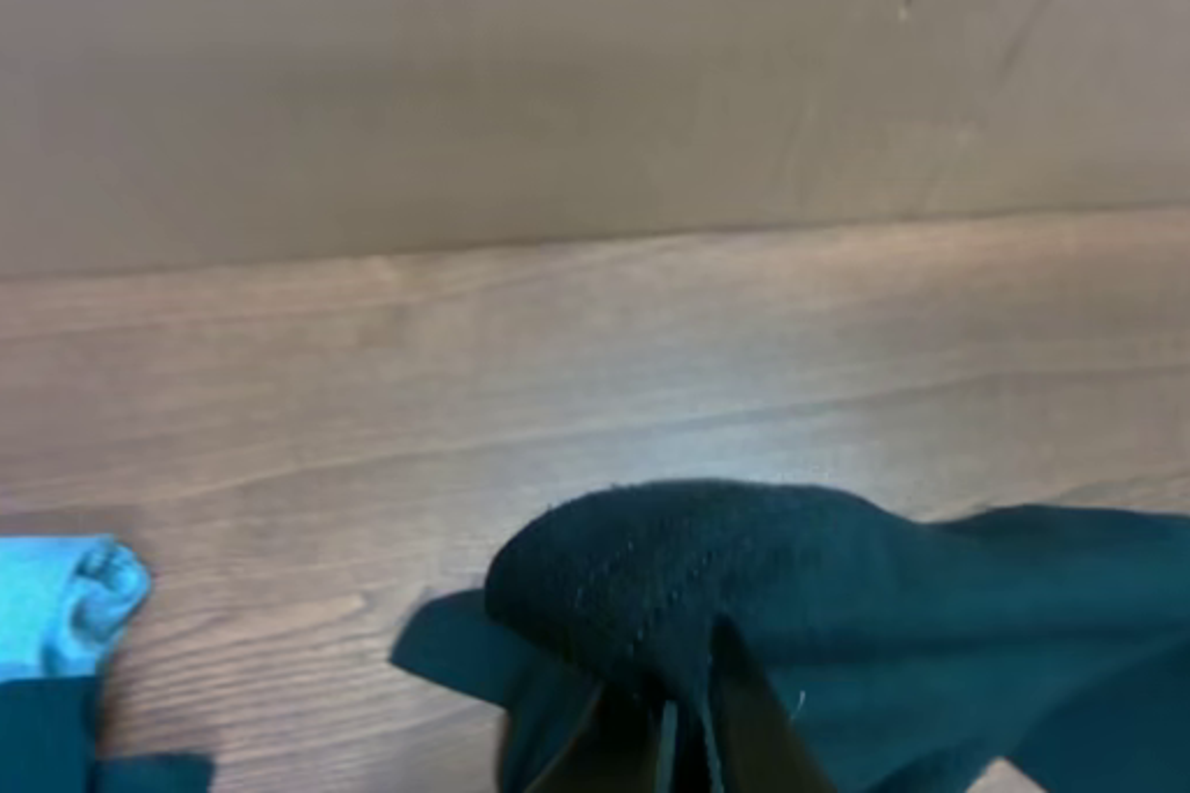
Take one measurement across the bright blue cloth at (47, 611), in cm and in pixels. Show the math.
Real size: about 7.5 cm
Edge pixels: (46, 539), (49, 676)
Size in pixels = sqrt((49 - 46)^2 + (676 - 539)^2) = 137 px
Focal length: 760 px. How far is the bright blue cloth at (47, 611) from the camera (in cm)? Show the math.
Depth = focal length * real size / size in pixels = 760 * 7.5 / 137 = 41.6 cm
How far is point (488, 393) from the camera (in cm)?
53.7
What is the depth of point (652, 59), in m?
0.46
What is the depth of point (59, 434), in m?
0.48
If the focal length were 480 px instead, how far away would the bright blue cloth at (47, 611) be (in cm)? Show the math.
Depth = focal length * real size / size in pixels = 480 * 7.5 / 137 = 26.3 cm
